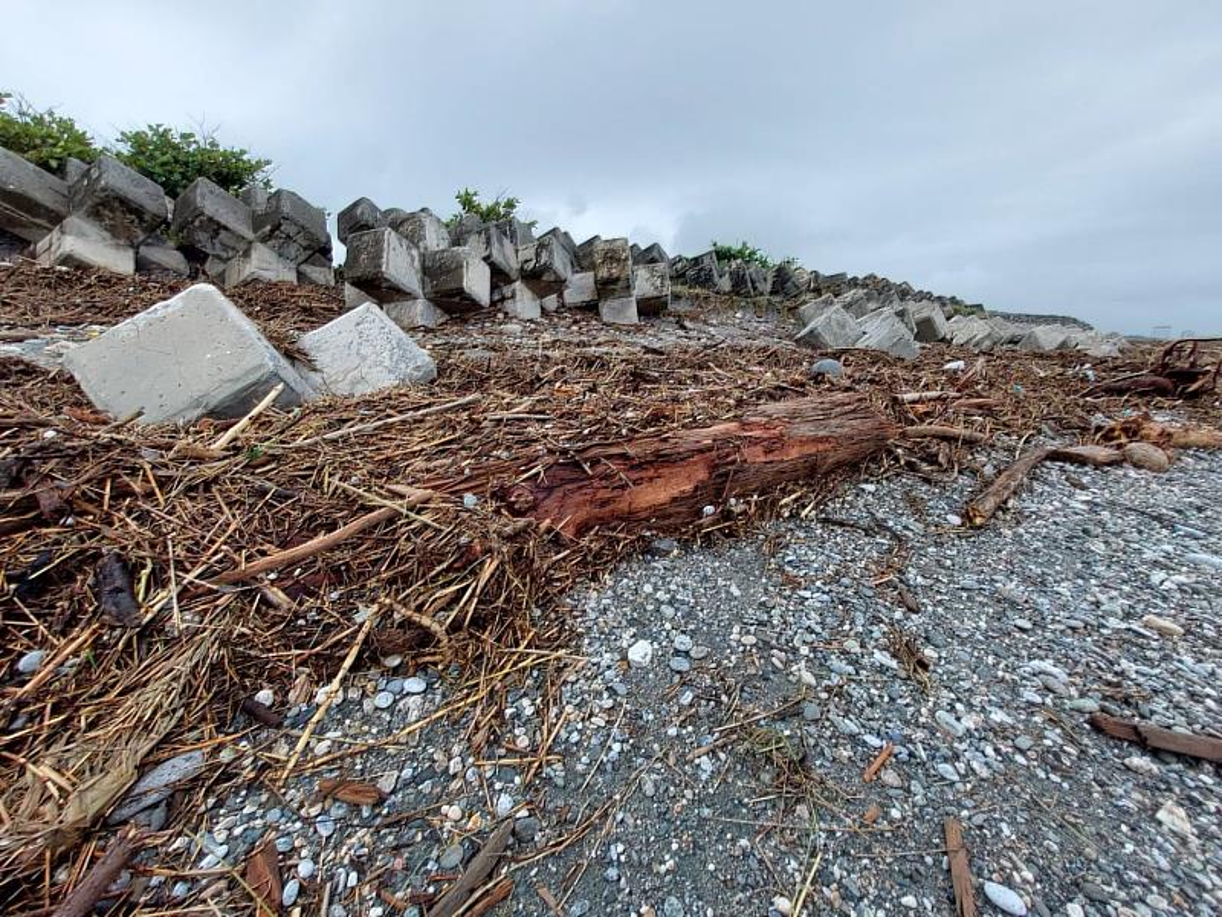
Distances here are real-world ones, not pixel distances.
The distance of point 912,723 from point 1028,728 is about 0.3 meters.
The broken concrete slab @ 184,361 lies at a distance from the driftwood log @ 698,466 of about 2.5 meters.
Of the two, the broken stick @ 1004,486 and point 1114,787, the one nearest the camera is point 1114,787.
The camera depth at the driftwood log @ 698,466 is 2.7 meters.
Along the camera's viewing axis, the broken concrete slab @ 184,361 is 2.9 meters out.
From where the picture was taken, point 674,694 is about 2.0 meters away.
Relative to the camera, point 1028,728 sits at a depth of 1.8 meters.
